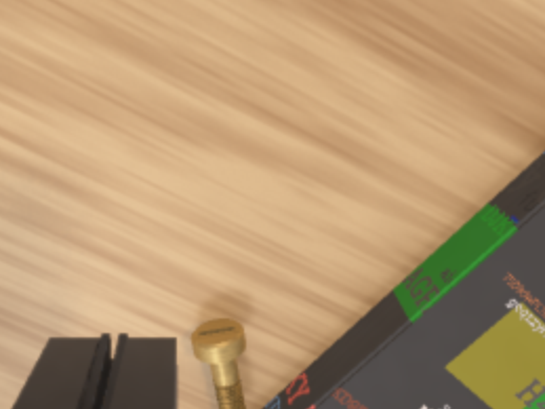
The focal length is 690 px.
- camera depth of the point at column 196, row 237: 18.9 cm
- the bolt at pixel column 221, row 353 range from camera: 18.5 cm
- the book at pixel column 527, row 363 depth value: 19.1 cm
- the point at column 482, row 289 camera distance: 18.2 cm
